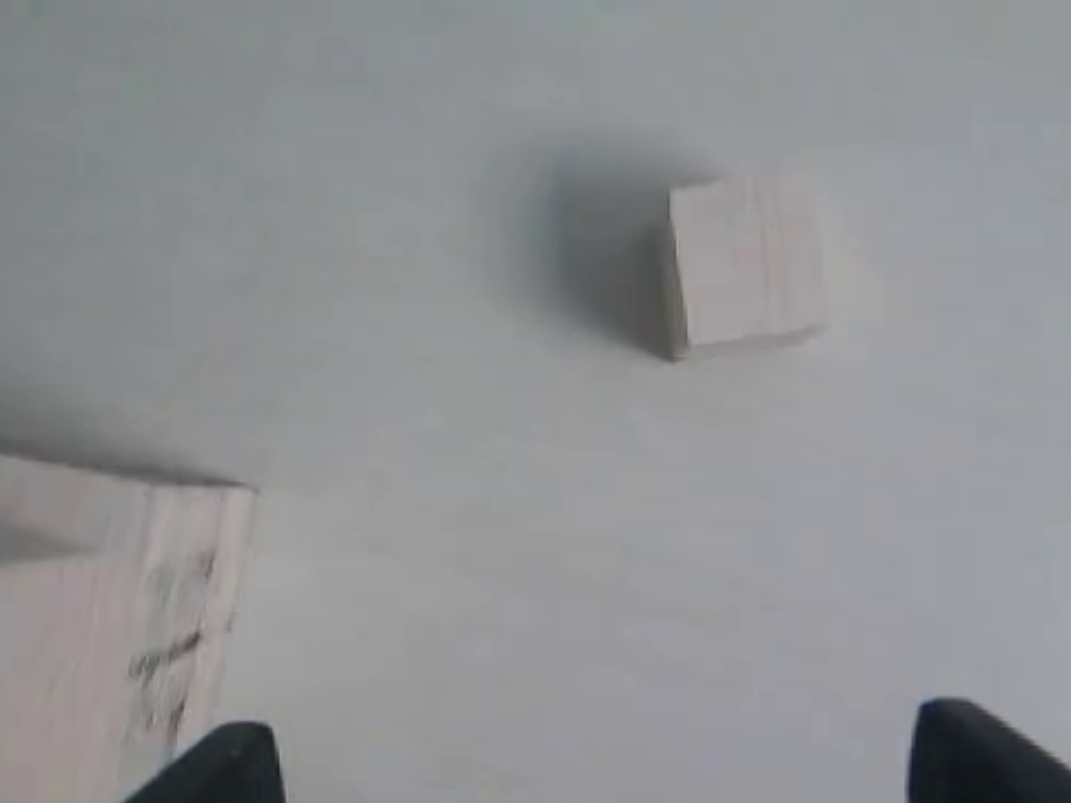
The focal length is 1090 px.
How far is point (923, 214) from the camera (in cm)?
32.8
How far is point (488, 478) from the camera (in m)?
0.32
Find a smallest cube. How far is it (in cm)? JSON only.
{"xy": [741, 242], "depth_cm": 28.6}
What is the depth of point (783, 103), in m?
0.33
